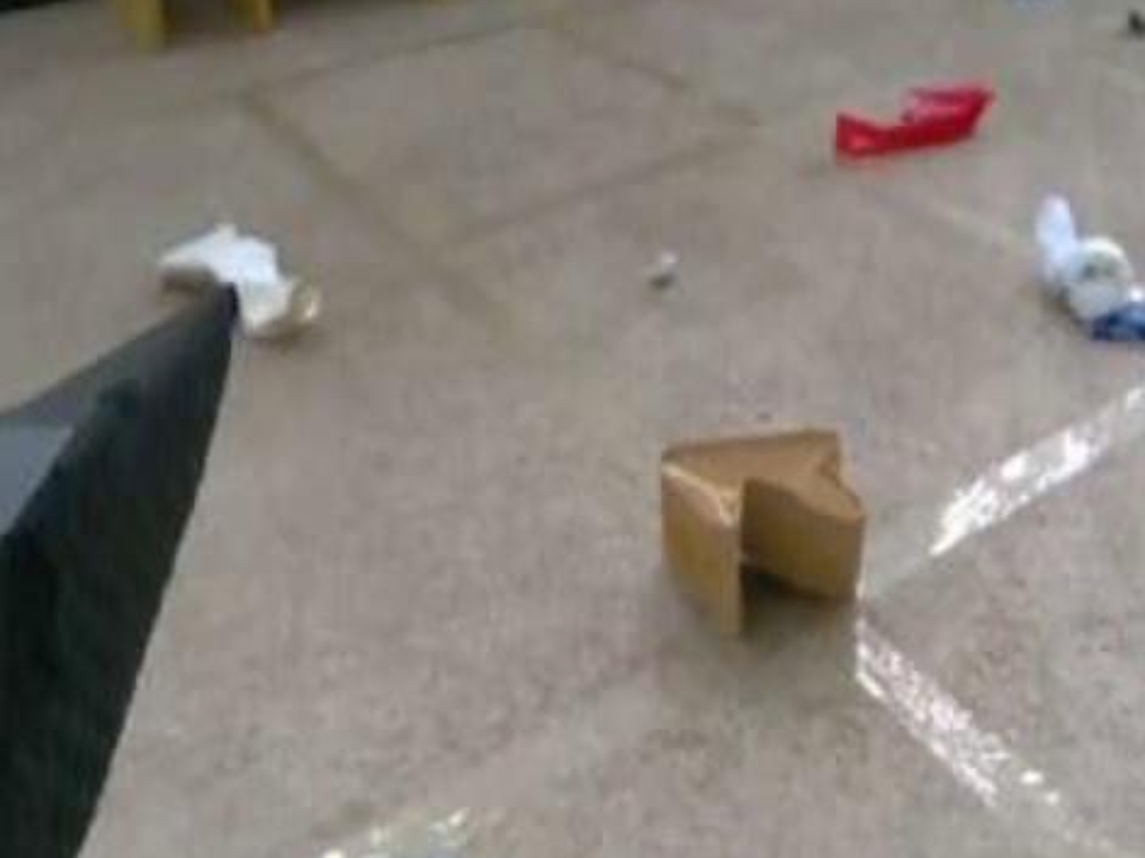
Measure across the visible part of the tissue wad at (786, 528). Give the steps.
Actual size ≈ 14.3 cm
Edge pixels: (662, 544), (865, 518)
Apparent size = √((865 - 662)² + (544 - 518)²) = 205 px
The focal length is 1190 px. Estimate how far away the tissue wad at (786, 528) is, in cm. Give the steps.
Depth = focal length × actual size / apparent size = 1190 × 14.3 / 205 = 83.0 cm
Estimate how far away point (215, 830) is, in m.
0.703
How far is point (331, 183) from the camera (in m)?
1.501
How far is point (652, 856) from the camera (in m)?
0.678
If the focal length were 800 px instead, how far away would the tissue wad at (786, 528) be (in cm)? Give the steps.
Depth = focal length × actual size / apparent size = 800 × 14.3 / 205 = 55.8 cm
